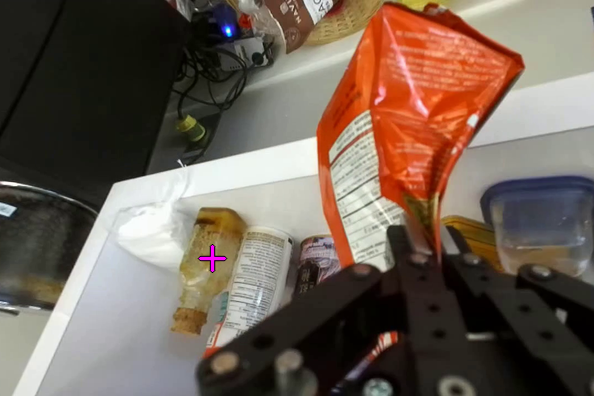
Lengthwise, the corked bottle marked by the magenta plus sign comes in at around 0.119 metres.
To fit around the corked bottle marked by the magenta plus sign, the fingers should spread 0.048 metres.
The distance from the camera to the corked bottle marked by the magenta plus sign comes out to 0.377 metres.
